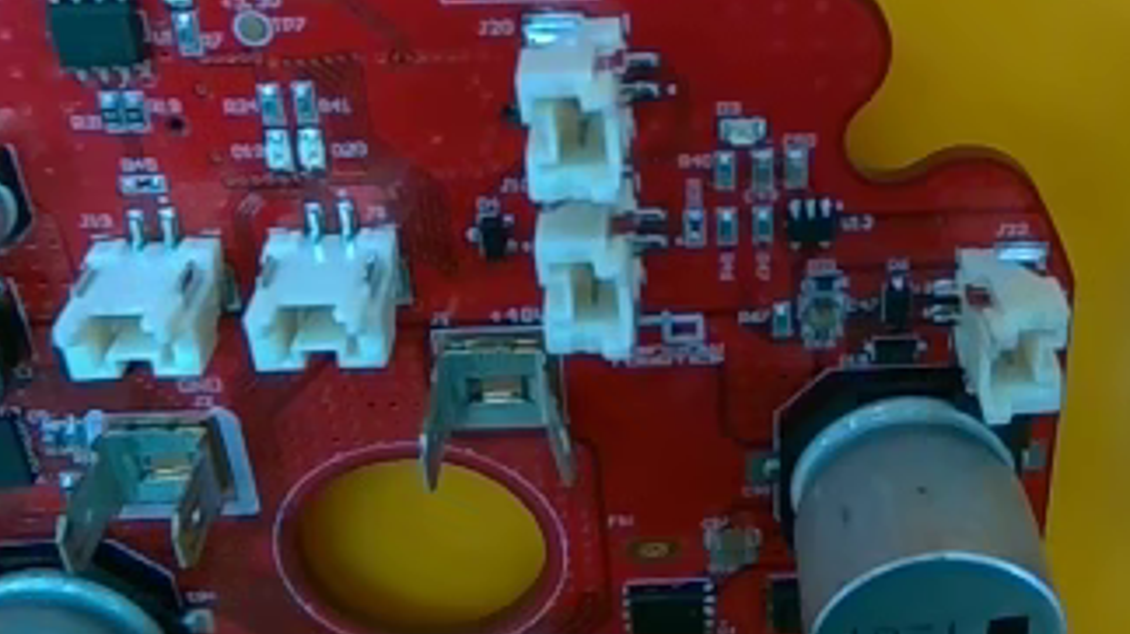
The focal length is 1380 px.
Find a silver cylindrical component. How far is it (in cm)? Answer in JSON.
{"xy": [918, 558], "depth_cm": 8.0}
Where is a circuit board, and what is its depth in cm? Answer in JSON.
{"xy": [236, 75], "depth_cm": 8.3}
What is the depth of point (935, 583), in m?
0.080
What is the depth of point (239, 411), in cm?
9.2
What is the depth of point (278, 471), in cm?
9.4
